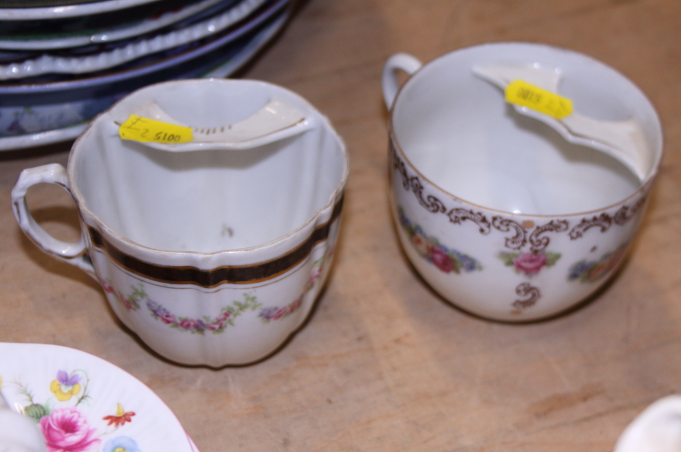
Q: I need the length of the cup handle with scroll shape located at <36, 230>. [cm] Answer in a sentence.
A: End to end, the cup handle with scroll shape located at <36, 230> spans about 4.1cm.
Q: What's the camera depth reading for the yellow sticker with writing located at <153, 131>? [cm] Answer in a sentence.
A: The yellow sticker with writing located at <153, 131> appears at a camera distance of 34.6cm.
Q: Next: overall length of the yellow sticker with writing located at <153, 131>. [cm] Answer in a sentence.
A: The physical length of the yellow sticker with writing located at <153, 131> comes to roughly 2.5cm.
